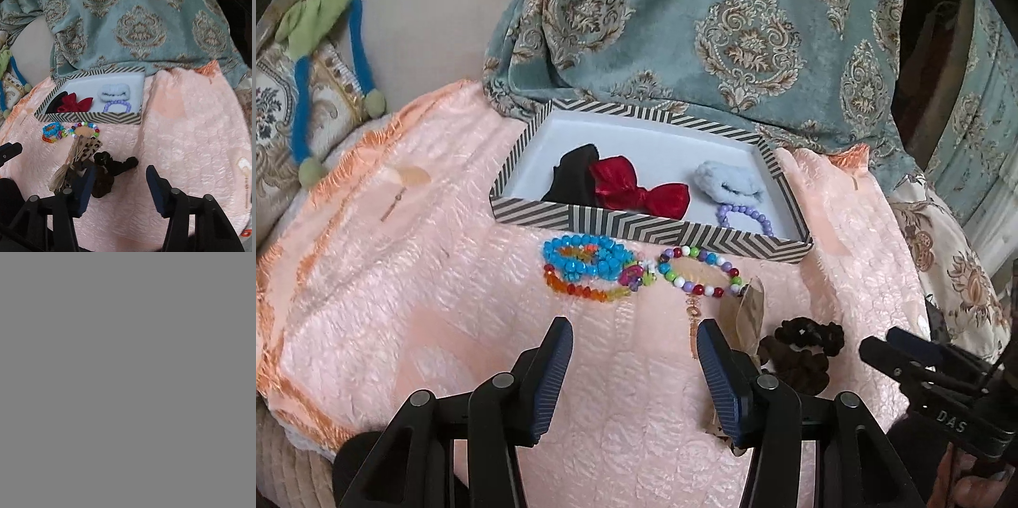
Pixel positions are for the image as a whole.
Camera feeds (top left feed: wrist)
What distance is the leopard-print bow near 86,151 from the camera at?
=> 205 millimeters
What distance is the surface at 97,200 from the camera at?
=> 156 millimeters
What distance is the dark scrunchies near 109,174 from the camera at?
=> 159 millimeters
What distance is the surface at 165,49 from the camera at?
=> 380 millimeters
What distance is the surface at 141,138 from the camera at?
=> 203 millimeters
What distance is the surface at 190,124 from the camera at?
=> 227 millimeters
